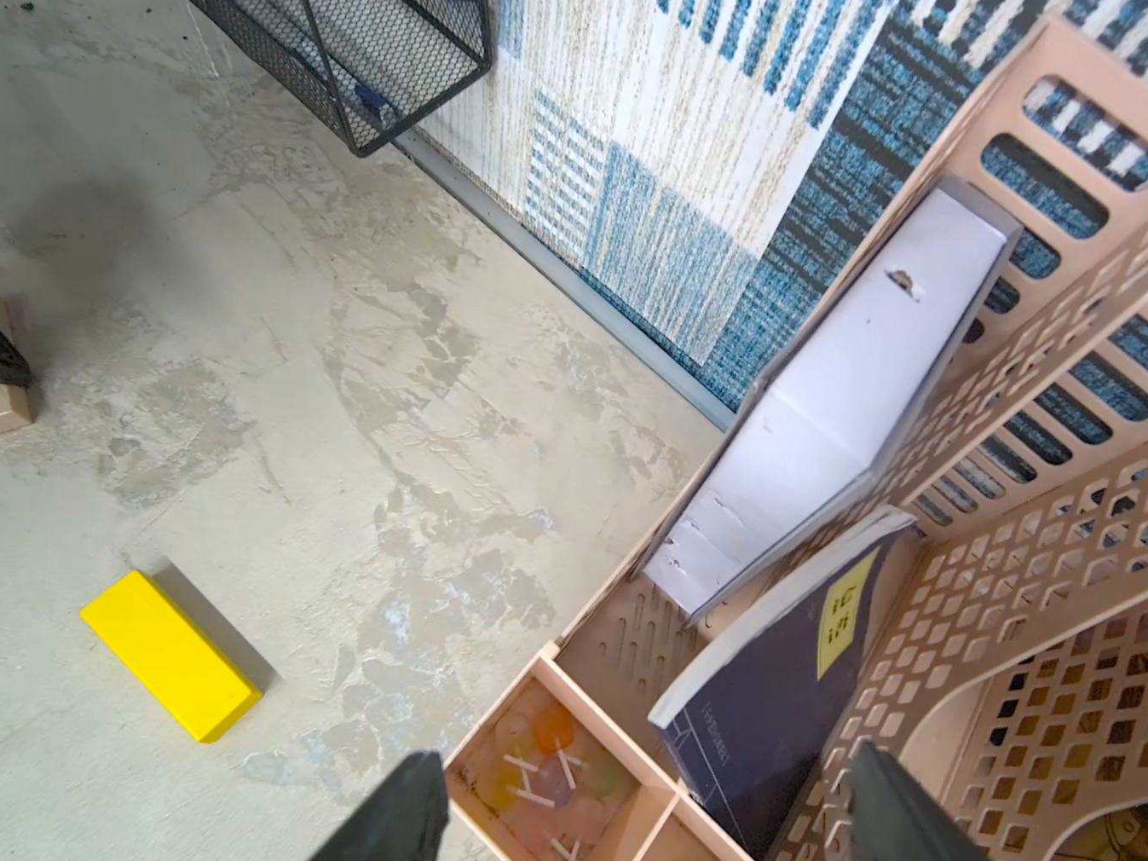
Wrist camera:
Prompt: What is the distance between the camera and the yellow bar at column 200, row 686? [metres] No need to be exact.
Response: Somewhere near 0.29 m.

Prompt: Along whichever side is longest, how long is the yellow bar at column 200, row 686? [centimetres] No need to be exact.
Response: I'd put the yellow bar at column 200, row 686 at 9 cm.

